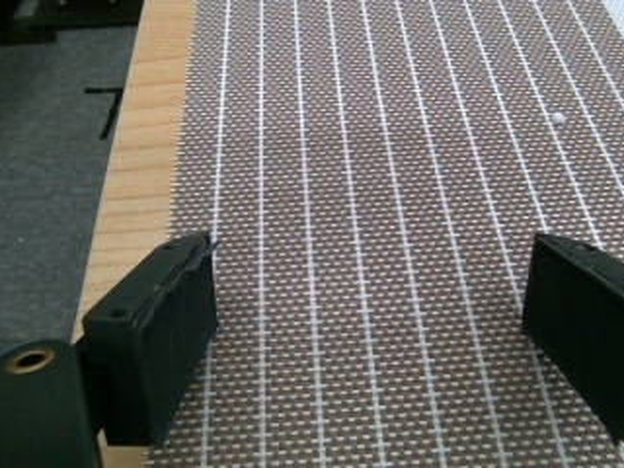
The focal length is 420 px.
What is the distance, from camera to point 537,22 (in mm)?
147

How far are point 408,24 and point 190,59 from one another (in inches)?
3.09

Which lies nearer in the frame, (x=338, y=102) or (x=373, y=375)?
(x=373, y=375)

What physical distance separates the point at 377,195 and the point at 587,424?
2.88 inches

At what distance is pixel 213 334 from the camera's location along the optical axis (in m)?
0.10

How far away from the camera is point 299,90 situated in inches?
5.46

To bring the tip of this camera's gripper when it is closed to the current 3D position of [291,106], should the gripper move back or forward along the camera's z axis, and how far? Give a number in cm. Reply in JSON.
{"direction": "forward", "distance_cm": 2.3}

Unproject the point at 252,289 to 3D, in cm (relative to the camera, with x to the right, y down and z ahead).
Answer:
(-1.5, 1.4, 10.9)

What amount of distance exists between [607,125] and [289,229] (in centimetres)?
10.2

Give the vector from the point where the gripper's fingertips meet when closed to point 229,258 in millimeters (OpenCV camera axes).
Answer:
(-37, -1, 0)

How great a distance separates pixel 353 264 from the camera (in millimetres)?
110

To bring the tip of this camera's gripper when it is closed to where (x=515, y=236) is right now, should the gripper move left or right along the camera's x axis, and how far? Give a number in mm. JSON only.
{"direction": "right", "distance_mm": 39}

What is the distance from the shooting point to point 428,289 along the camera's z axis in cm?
10.5

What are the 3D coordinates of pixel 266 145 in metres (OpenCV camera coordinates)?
(-0.014, -0.027, 0.130)

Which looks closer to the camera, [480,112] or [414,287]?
[414,287]

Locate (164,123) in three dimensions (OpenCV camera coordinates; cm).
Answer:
(-4.6, -3.5, 13.6)

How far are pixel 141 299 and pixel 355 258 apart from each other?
57 millimetres

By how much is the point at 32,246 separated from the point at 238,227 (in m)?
0.92

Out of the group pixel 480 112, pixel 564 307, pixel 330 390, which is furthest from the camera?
pixel 480 112

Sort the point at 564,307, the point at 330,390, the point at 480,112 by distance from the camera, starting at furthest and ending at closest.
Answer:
the point at 480,112, the point at 330,390, the point at 564,307

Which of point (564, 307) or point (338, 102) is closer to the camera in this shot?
point (564, 307)

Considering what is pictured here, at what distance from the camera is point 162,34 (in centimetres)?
15.6

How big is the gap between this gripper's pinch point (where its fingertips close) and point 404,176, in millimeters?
28

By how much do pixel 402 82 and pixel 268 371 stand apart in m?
0.10

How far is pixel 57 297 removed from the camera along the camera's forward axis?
0.81m

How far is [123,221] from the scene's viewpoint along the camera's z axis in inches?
4.76

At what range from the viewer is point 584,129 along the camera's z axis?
124 millimetres
